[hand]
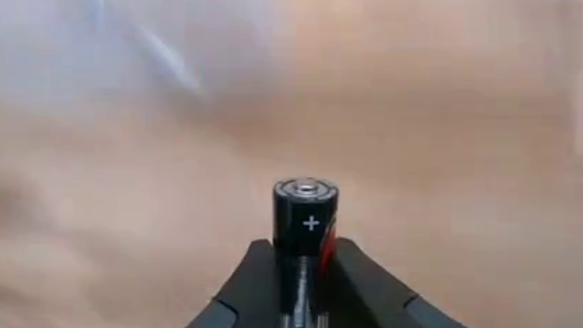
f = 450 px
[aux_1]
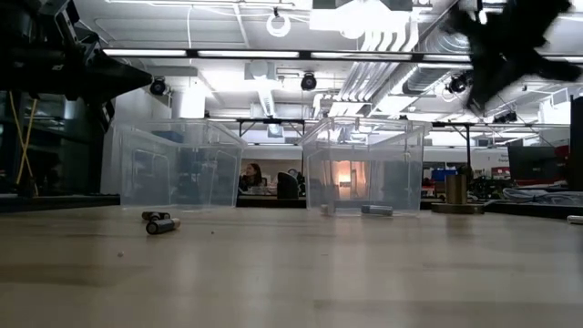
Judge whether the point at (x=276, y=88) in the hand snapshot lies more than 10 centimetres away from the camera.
Yes
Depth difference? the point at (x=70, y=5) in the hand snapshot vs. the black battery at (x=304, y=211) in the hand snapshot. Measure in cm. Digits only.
22.6
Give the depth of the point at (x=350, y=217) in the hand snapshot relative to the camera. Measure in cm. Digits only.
24.7
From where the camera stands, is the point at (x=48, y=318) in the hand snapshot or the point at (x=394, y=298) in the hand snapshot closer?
point at (x=394, y=298) in the hand snapshot
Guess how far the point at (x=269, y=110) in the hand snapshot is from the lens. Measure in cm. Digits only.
26.6
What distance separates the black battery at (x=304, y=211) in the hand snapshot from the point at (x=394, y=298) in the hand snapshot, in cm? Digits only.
2.4
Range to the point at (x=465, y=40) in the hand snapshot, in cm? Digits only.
24.2
